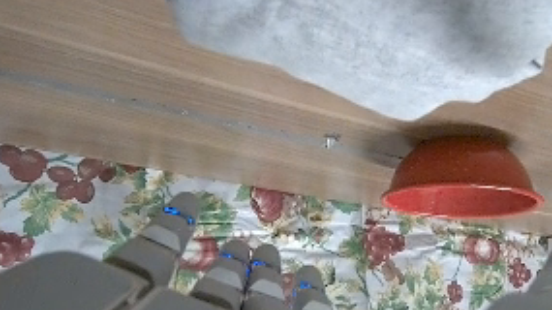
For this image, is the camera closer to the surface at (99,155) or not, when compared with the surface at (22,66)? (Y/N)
N
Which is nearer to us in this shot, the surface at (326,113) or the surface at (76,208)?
The surface at (326,113)
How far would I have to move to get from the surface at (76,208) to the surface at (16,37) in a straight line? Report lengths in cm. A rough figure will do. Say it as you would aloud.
Thirty-six centimetres
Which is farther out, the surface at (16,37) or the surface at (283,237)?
The surface at (283,237)
